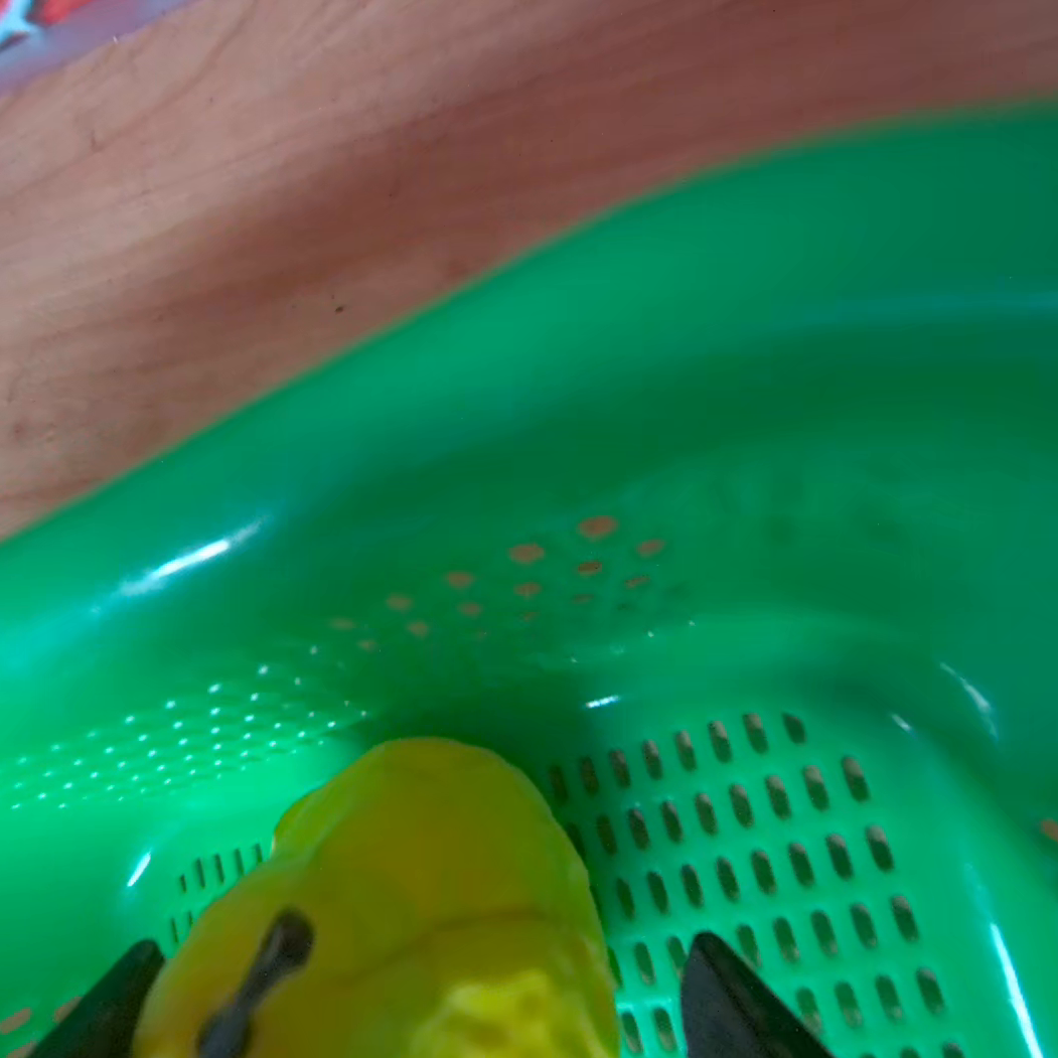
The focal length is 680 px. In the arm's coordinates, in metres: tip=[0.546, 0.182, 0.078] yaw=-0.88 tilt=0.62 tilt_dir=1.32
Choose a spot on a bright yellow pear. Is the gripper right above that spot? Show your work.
Bright yellow pear: at (394, 973)
Spot straight below the gripper: (432, 974)
Offset right in the picture: about -0.001 m
Offset up in the picture: about 0.005 m
Picture right, in the arm's axes = (cos(yaw), sin(yaw)) = (cos(-0.88), sin(-0.88)) = (0.637, -0.771)
Picture up, in the arm's axes = (-sin(yaw), cos(yaw)) = (0.771, 0.637)
Move = offset right * picture right + offset up * picture up = -0.001 * (0.637, -0.771) + 0.005 * (0.771, 0.637) = (0.003, 0.004) m
Goal = tip + move = (0.546, 0.182) + (0.003, 0.004) = (0.549, 0.186) m
Length of the move = sqrt(0.003^2 + 0.004^2) = 0.005 m
Lined up (within 0.02 m)? 0.005 < 0.02, so yes
